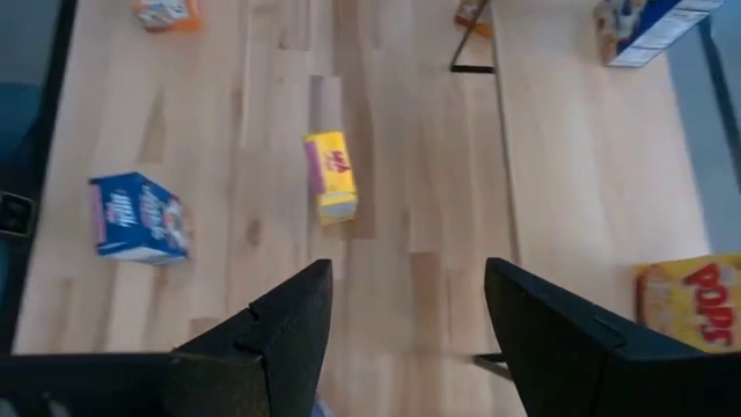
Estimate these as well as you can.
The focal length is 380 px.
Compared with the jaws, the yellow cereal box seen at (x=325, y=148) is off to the left.
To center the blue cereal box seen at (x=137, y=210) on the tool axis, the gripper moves 9.1 in left and 2.6 in down.
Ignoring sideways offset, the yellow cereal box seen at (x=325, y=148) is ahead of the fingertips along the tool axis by 10.6 in.
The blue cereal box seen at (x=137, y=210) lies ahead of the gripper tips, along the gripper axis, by 8.7 in.
